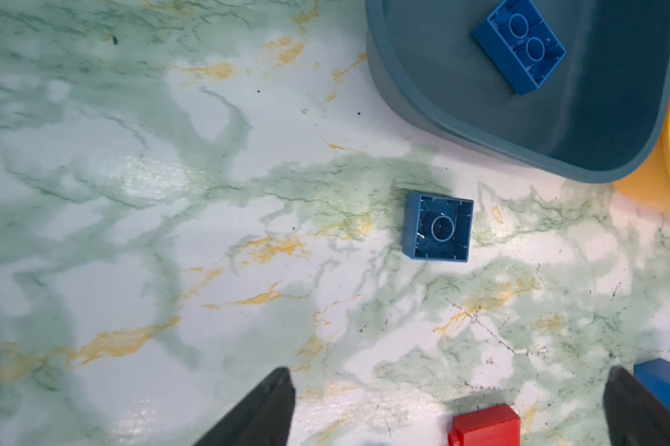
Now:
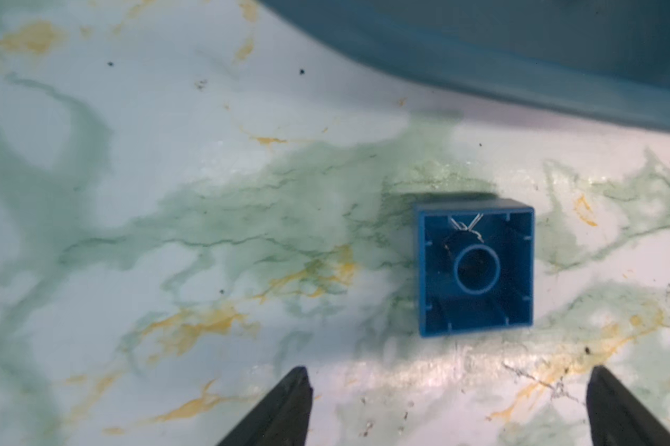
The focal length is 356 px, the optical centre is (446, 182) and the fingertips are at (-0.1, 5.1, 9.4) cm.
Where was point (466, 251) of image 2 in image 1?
[438, 218]
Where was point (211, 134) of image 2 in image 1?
[304, 138]
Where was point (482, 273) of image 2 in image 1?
[445, 231]
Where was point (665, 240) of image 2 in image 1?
[538, 237]
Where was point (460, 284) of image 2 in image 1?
[433, 234]
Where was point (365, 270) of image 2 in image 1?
[376, 228]
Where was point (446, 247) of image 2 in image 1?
[427, 215]
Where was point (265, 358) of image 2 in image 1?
[311, 273]
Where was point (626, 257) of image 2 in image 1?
[517, 244]
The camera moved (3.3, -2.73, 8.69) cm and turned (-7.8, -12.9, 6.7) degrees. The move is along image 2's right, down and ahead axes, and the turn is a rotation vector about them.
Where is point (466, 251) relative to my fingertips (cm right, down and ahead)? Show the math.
Match in image 1: (438, 218)
Lens distortion: small
Without the rotation = (438, 218) rotated by (7.8, 12.9, -6.7) degrees = (520, 165)
Shift in y = 165 − 251 = -86 px
Pixels from centre = 165 − 182 = -17 px
Depth = (focal length × move down − pixels from centre × move ahead) ÷ shift = (356 × (-2.73) − (-17) × 8.69) ÷ (-86) = (-971.88 − (-147.73)) ÷ (-86) = -824.15 ÷ (-86) = 9.6 cm
Right of the camera ≈ 0.5 cm
Down from the camera ≈ 1.7 cm
From the fingertips = (right, down, depth) − fingertips = (0.5, 1.7, 9.6) − (-0.1, 5.1, 9.4) = (0.6, -3.4, 0.2) cm
Between the fingers? no
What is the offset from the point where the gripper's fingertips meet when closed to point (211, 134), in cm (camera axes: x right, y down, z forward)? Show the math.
Match in image 1: (304, 138)
Lens distortion: small
Without the rotation = (304, 138) rotated by (7.8, 12.9, -6.7) degrees = (382, 104)
Shift in x = 382 − 211 = 171 px
Pixels from centre = 382 − 446 = -64 px
Depth = (focal length × move right − pixels from centre × move ahead) ÷ shift = (356 × 3.3 − (-64) × 8.69) ÷ 171 = (1174.8 − (-556.16)) ÷ 171 = 1730.96 ÷ 171 = 10.1 cm
Right of the camera = (x − centre x) × depth ÷ focal length = (211 − 446) × 10.1 ÷ 356 = -6.7 cm
Down from the camera = (y − centre y) × depth ÷ focal length = (134 − 182) × 10.1 ÷ 356 = -1.4 cm
From the fingertips = (right, down, depth) − fingertips = (-6.7, -1.4, 10.1) − (-0.1, 5.1, 9.4) = (-6.6, -6.5, 0.7) cm
Between the fingers? no
